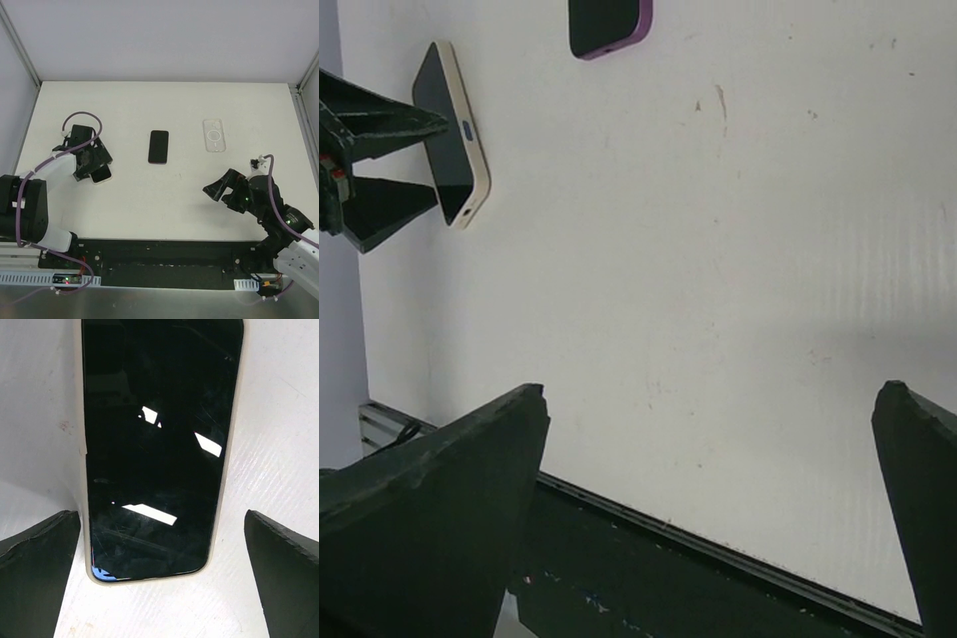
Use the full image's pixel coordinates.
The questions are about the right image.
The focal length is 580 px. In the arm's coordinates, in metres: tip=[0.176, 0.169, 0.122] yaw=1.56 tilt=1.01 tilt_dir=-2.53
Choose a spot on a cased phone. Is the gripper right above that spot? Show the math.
Cased phone: at (452, 133)
Spot straight below the gripper: (901, 344)
Error right in the image ≈ -0.384 m
Error up in the image ≈ 0.134 m
Image right, in the arm's axes = (cos(yaw), sin(yaw)) = (cos(1.56), sin(1.56)) = (0.011, 1.000)
Image up, in the arm's axes = (-sin(yaw), cos(yaw)) = (-1.000, 0.011)
Move = error right × image right + error up × image up = -0.384 × (0.011, 1.000) + 0.134 × (-1.000, 0.011) = (-0.138, -0.383) m
Target = tip + move = (0.176, 0.169) + (-0.138, -0.383) = (0.038, -0.214) m
Distance to move = √((-0.138)² + (-0.383)²) = 0.407 m
Lined up (within 0.02 m)? 0.407 ≥ 0.02, so no
